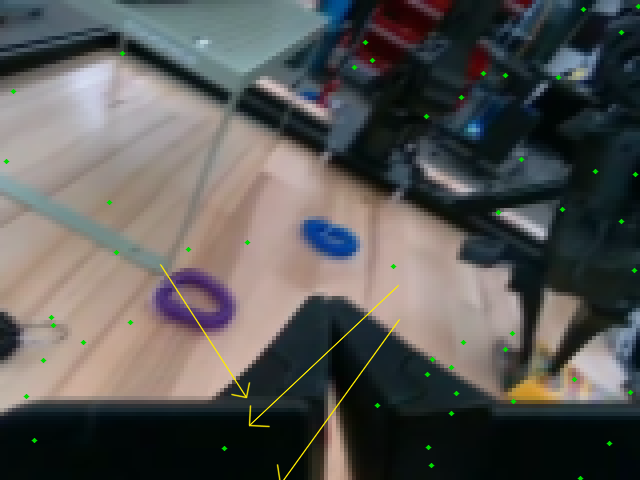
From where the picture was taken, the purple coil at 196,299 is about 29.3 centimeters away.
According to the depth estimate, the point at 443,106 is 52.2 centimeters from the camera.
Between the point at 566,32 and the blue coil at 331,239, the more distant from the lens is the point at 566,32.
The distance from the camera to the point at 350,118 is 66.1 centimeters.
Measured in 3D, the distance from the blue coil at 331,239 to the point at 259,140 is 17.7 centimeters.
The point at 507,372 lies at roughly 39.4 centimeters from the camera.
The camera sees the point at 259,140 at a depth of 52.4 centimeters.
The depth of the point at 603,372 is 49.0 centimeters.
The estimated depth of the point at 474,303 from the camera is 46.9 centimeters.
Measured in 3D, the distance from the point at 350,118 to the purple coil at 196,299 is 45.1 centimeters.
